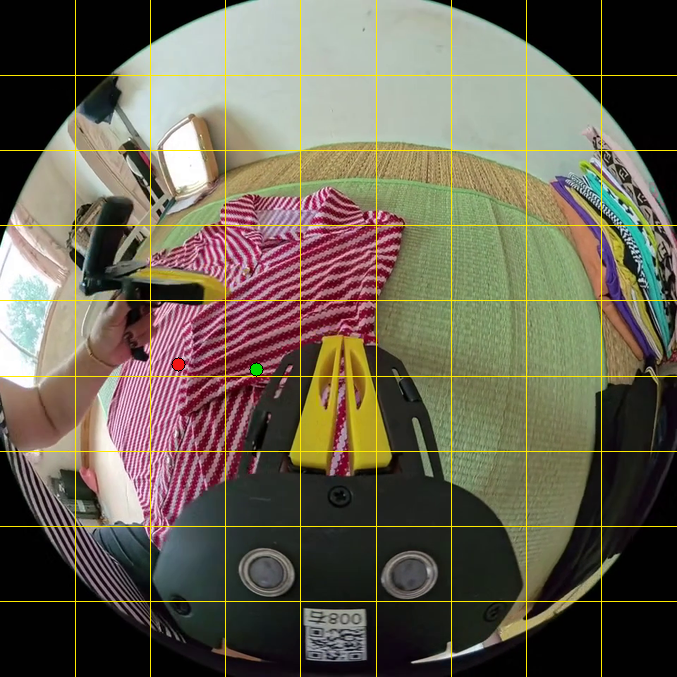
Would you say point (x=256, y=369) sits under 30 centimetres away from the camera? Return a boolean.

true

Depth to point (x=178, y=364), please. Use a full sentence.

In this image, the depth of point (x=178, y=364) is roughly 22.7 centimetres.

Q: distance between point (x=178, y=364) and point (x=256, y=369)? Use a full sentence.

As the crow flies, point (x=178, y=364) to point (x=256, y=369) is 14.4 centimetres.

